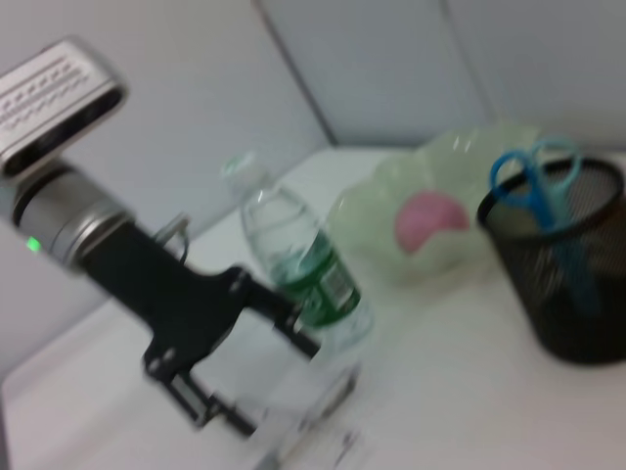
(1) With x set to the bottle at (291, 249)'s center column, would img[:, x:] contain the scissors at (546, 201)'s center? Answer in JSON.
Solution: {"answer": "yes"}
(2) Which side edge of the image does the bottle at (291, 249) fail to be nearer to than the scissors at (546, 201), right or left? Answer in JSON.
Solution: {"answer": "right"}
